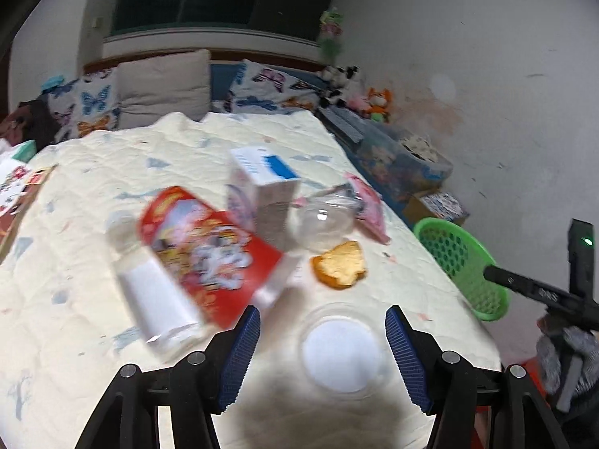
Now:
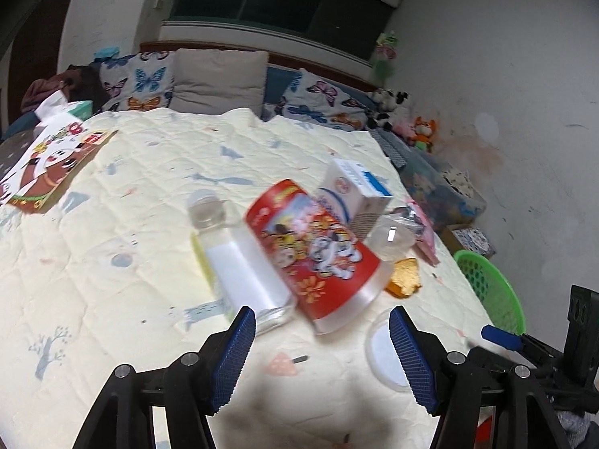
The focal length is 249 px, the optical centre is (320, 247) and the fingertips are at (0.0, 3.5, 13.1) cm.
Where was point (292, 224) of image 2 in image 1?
[173, 237]
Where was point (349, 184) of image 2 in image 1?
[244, 175]
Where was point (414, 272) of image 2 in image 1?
[357, 256]
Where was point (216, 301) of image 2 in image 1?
[137, 324]
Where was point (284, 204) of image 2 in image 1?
[165, 216]
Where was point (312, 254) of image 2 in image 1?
[194, 266]
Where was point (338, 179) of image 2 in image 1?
[234, 171]
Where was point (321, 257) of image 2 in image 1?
[204, 268]
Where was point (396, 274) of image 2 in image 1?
[335, 262]
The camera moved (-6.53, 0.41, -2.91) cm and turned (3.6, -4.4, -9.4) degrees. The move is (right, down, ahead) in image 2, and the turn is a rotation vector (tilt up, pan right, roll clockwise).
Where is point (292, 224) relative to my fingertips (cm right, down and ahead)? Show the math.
In image 1: (173, 237)
Lens distortion: too large to triangulate
Depth ≈ 18.1 cm
Right of the camera = (x − centre x) × depth / focal length = (292 − 320) × 18.1 / 249 = -2.0 cm
Down from the camera = (y − centre y) × depth / focal length = (224 − 247) × 18.1 / 249 = -1.7 cm
From the fingertips = (right, down, depth) − fingertips = (-2.0, -1.7, 18.1) − (0.0, 3.5, 13.1) = (-2.0, -5.2, 5.0) cm
Is that point where the fingertips would close? no
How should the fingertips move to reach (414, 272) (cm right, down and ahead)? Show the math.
In image 1: (357, 256)
Lens distortion: too large to triangulate
Depth ≈ 32.0 cm
Right of the camera ≈ 12.8 cm
Down from the camera ≈ 3.4 cm
From the fingertips = (right, down, depth) − fingertips = (12.8, 3.4, 32.0) − (0.0, 3.5, 13.1) = (12.8, -0.1, 18.9) cm
Is that point where the fingertips would close? no
